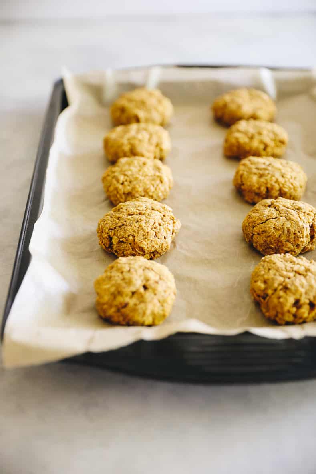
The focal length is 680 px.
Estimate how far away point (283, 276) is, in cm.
48.7
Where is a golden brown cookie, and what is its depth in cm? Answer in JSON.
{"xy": [138, 229], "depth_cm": 53.0}
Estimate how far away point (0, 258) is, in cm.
55.2
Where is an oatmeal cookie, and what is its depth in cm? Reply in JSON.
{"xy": [135, 292], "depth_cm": 47.7}
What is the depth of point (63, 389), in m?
0.46
